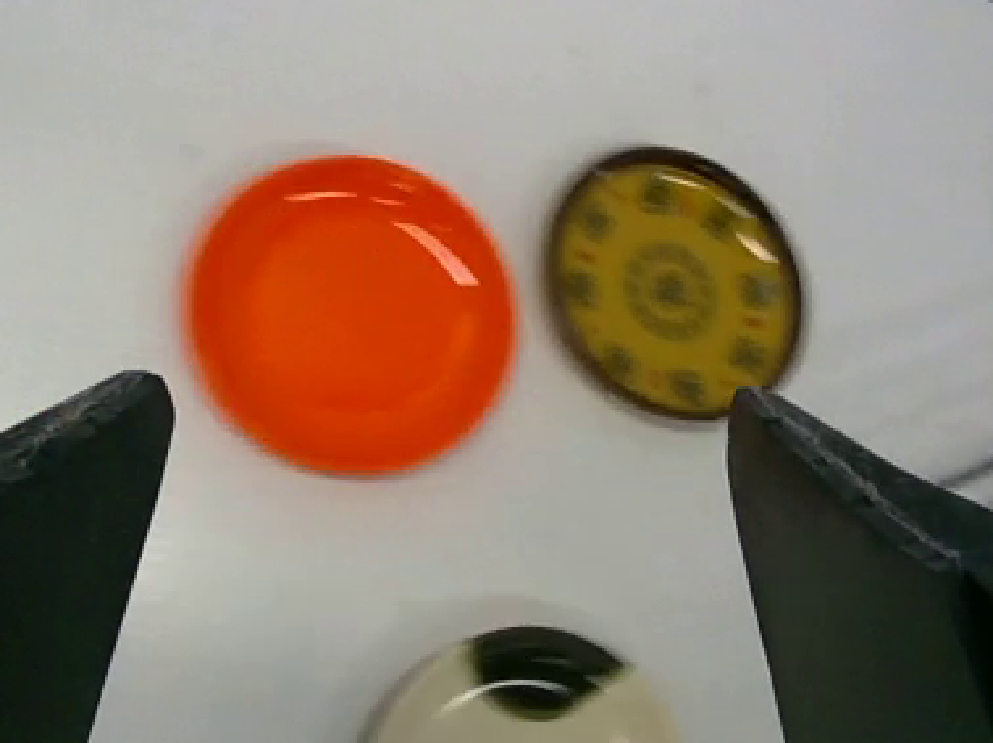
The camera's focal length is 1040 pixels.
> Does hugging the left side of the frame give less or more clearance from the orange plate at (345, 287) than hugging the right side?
less
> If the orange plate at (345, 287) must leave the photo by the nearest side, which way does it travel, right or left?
left
